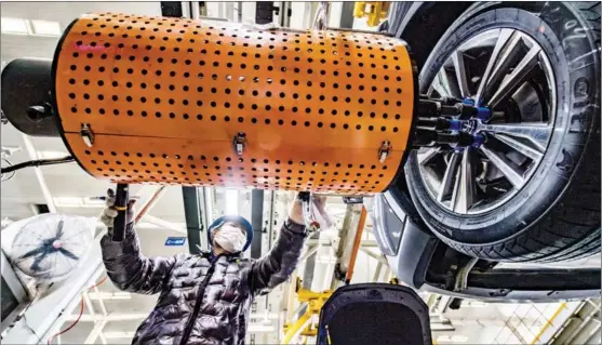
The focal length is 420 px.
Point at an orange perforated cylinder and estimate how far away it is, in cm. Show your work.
Pixel: (231, 94)
Edges: (56, 91), (410, 117)
Apparent size = sqrt((410 - 56)**2 + (117 - 91)**2) = 355 px
Actual size ~ 68.9 cm
Depth = focal length * actual size / apparent size = 420 * 68.9 / 355 = 81.5 cm
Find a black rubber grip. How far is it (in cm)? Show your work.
Pixel: (121, 212)
Edges: (118, 240), (123, 184)
Apparent size = sqrt((123 - 118)**2 + (240 - 184)**2) = 56 px
Actual size ~ 14.0 cm
Depth = focal length * actual size / apparent size = 420 * 14.0 / 56 = 105.0 cm
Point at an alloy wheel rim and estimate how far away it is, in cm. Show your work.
Pixel: (507, 130)
Edges: (464, 214), (518, 30)
Apparent size = sqrt((518 - 464)**2 + (214 - 30)**2) = 192 px
Actual size ~ 43.7 cm
Depth = focal length * actual size / apparent size = 420 * 43.7 / 192 = 95.6 cm
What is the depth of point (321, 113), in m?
0.809
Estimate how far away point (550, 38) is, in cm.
77.0
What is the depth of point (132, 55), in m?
0.804
